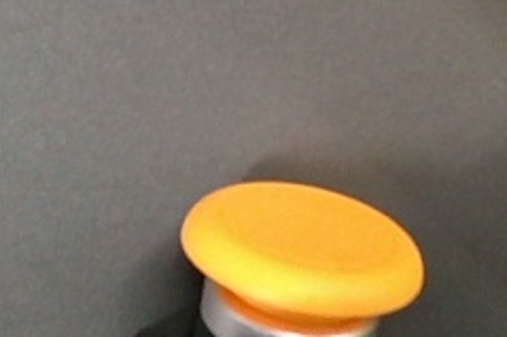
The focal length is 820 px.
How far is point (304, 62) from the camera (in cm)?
14.5
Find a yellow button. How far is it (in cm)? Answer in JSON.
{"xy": [308, 255], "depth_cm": 12.8}
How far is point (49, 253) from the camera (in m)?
0.15
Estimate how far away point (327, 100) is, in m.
0.15
